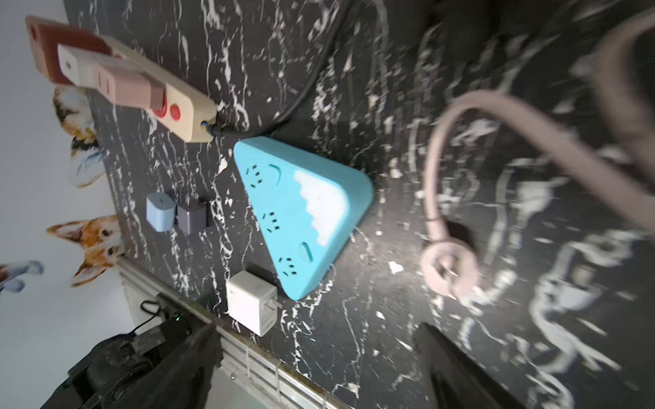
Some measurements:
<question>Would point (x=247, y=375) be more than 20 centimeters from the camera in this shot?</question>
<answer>yes</answer>
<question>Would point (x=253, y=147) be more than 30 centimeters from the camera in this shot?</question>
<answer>no</answer>
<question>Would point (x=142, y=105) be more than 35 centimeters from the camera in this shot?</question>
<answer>no</answer>
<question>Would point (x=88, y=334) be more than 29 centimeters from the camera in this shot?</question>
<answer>yes</answer>
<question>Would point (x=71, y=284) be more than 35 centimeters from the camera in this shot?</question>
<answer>yes</answer>
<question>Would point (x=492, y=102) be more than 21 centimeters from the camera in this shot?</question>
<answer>no</answer>
